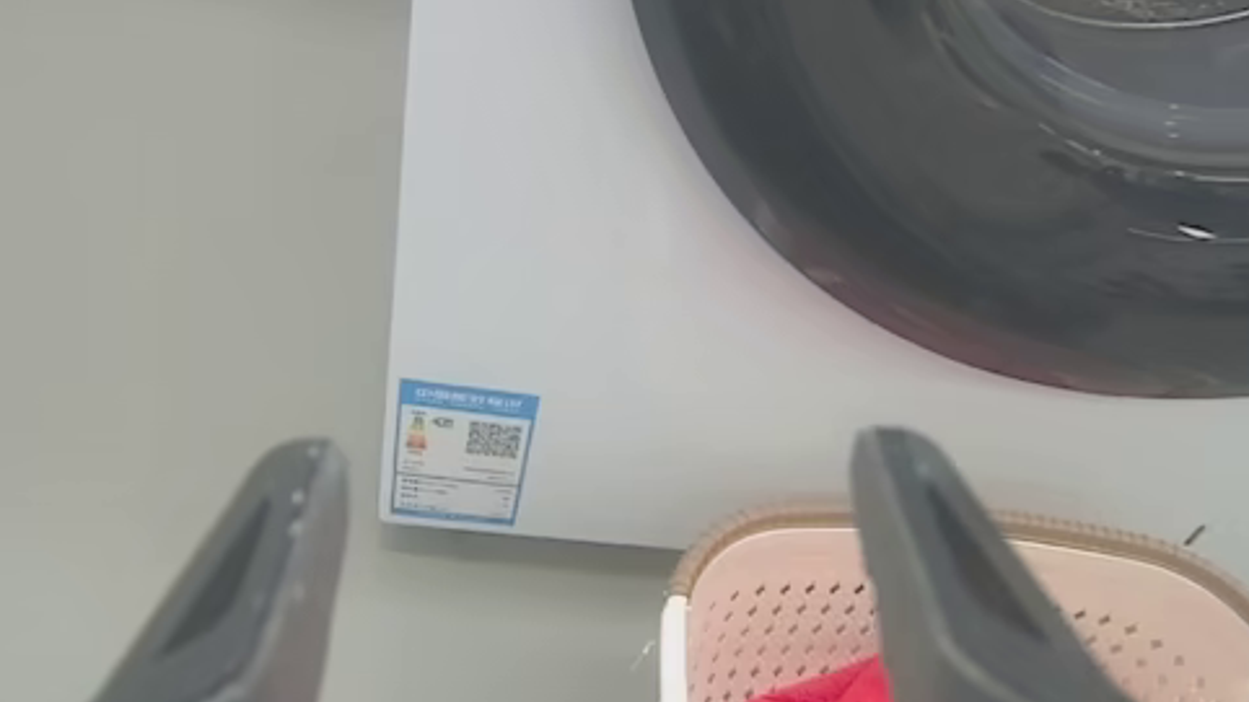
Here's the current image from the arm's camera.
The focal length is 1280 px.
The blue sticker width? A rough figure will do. Best guess: 68 millimetres.
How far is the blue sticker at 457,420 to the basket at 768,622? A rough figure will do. 185 millimetres or so.
